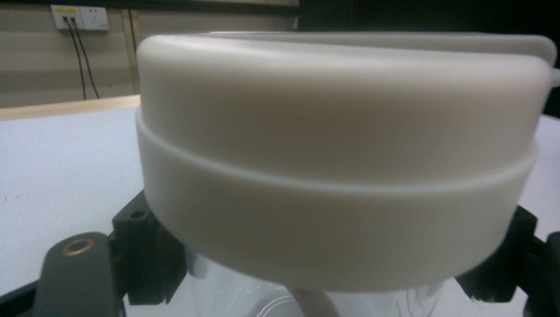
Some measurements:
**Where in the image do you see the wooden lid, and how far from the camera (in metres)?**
not visible

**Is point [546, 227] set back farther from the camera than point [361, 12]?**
no

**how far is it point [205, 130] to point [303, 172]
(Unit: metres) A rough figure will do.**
0.02

